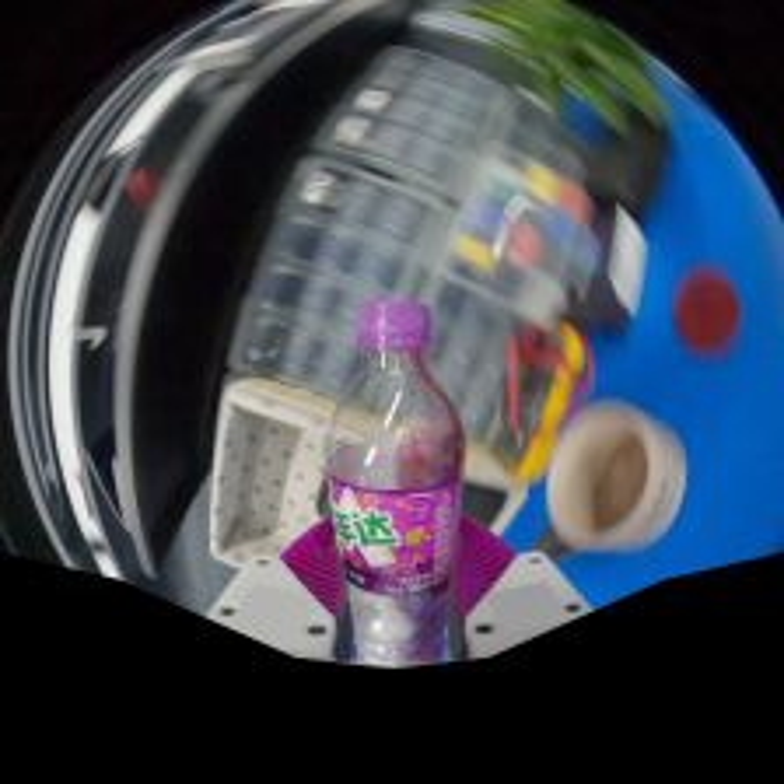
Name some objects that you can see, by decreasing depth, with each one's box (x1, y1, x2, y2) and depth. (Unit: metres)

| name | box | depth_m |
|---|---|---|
| white perforated basket | [210, 378, 528, 567] | 0.357 |
| white mug | [536, 402, 686, 556] | 0.196 |

